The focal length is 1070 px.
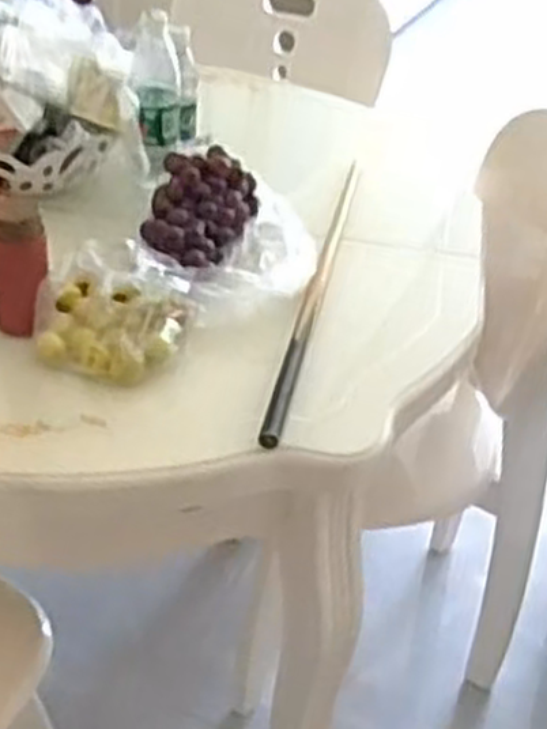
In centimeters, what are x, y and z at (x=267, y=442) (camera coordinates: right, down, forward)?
(-0.6, 7.3, 99.9)

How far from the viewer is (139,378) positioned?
1.063m

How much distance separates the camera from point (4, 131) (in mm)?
1227

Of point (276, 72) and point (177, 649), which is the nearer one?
point (177, 649)

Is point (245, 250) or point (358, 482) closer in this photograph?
point (358, 482)

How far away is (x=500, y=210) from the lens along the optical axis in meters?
1.415

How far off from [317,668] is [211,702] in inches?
16.94

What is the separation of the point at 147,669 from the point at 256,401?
75.8 centimetres

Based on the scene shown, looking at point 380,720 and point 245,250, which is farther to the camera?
point 380,720

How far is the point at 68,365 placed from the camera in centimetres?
107.2

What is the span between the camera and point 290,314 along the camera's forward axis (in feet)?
3.786

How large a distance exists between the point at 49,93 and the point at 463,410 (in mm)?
821

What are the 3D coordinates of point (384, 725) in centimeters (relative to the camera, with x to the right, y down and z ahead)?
(19.2, 63.0, 187.3)

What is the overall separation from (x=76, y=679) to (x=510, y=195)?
0.950 meters

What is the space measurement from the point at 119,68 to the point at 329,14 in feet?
2.159

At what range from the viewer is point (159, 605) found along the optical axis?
1703 mm

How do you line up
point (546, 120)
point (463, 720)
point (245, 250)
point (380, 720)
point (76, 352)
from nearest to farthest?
point (76, 352) < point (245, 250) < point (546, 120) < point (463, 720) < point (380, 720)

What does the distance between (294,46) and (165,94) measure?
62.6 cm

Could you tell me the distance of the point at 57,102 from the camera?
1.269 meters

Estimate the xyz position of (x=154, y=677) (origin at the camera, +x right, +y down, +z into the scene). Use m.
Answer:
(-0.184, 0.482, 1.632)

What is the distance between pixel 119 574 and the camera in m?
1.686

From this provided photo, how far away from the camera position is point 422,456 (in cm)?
174.8

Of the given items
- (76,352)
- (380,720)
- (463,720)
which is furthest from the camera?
(380,720)
